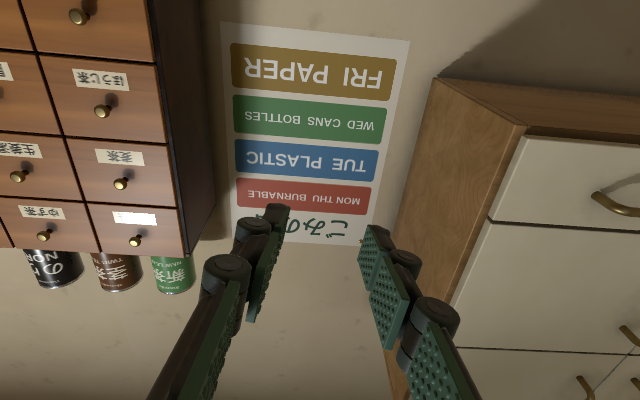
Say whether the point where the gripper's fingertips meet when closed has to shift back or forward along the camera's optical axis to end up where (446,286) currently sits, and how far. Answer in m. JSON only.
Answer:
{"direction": "forward", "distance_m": 0.270}

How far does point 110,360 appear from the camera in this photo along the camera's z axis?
36.39 inches

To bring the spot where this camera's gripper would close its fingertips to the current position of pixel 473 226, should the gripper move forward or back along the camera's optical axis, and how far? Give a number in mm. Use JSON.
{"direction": "forward", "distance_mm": 214}

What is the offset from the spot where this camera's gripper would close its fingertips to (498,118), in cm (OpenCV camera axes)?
(19.1, -11.4, 17.9)

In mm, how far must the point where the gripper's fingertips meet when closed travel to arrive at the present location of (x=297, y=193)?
488

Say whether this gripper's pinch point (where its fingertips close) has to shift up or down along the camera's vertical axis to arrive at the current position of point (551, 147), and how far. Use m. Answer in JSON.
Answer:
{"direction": "up", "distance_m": 0.078}

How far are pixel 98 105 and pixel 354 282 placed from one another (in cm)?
61.8

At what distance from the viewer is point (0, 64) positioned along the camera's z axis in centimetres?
36.5

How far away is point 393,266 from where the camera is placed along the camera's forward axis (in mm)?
140

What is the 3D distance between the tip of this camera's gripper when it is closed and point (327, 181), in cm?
47.5

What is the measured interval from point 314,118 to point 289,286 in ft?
1.38

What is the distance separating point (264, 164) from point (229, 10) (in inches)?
10.13

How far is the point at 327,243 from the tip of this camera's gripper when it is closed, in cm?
55.6

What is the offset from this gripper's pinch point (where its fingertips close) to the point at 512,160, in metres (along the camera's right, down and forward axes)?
(0.197, -0.067, 0.164)

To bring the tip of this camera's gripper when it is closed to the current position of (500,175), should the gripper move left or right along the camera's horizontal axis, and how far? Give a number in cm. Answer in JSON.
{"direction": "right", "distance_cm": 19.3}

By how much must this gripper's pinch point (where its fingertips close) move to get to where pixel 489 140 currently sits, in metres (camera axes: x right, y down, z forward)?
(0.188, -0.093, 0.193)

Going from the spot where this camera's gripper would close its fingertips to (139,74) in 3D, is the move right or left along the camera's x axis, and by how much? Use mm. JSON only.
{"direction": "left", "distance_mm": 213}

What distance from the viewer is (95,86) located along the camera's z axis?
0.38m

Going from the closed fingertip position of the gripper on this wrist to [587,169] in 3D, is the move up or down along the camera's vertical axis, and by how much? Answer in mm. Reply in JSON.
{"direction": "up", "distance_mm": 57}

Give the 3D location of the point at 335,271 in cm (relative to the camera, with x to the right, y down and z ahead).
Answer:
(3.7, 17.0, 76.4)
